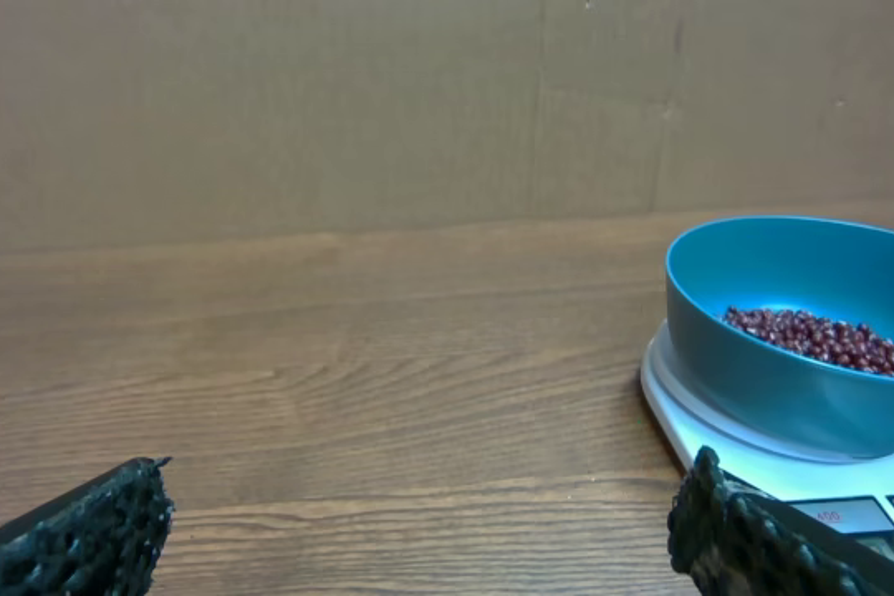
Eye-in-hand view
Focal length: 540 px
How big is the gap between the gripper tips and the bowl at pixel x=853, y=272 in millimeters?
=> About 355 millimeters.
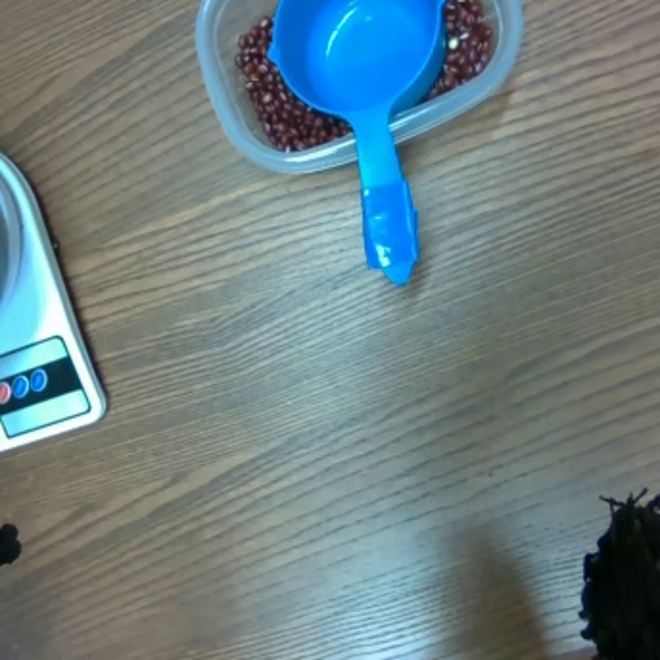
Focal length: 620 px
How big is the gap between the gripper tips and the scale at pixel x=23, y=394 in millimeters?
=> About 371 millimeters.
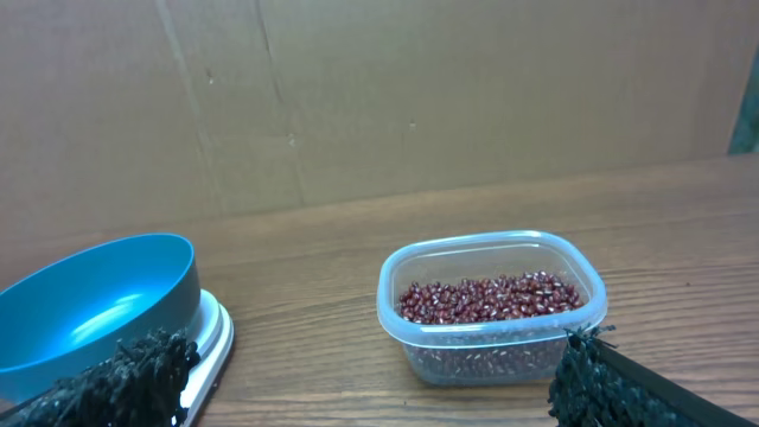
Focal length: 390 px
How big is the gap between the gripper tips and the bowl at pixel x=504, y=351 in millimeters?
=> About 193 millimeters.
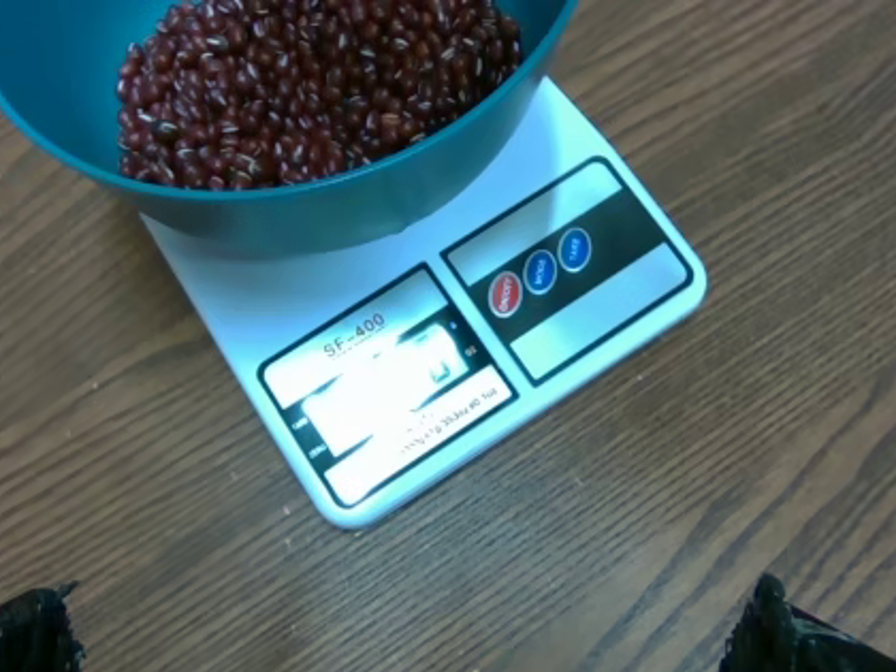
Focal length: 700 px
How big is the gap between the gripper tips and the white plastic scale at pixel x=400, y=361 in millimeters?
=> About 140 millimeters.
